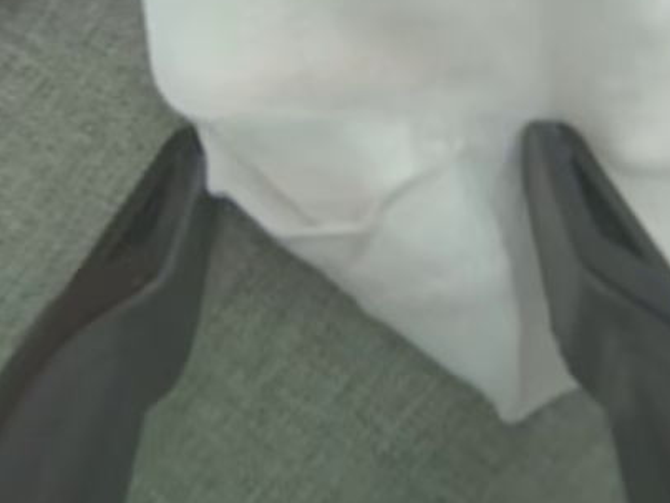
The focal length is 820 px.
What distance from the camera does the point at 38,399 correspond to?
2.72 inches

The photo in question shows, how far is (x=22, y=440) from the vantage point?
2.64 inches

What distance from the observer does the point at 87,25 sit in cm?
8.3

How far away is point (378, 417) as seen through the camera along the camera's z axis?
0.316 ft

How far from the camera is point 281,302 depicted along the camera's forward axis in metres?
0.094

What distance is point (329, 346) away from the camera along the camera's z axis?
0.095 metres

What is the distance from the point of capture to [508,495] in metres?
0.099

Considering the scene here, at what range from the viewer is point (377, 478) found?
9.9 cm

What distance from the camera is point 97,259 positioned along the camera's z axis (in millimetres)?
81
